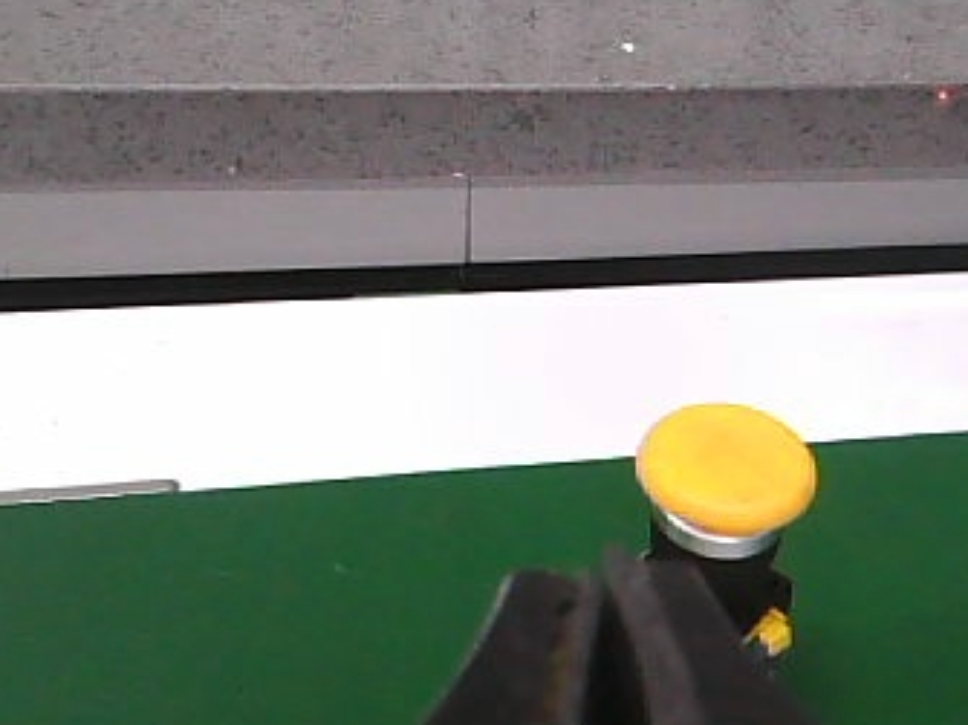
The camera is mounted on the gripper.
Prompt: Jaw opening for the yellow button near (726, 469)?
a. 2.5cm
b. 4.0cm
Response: b. 4.0cm

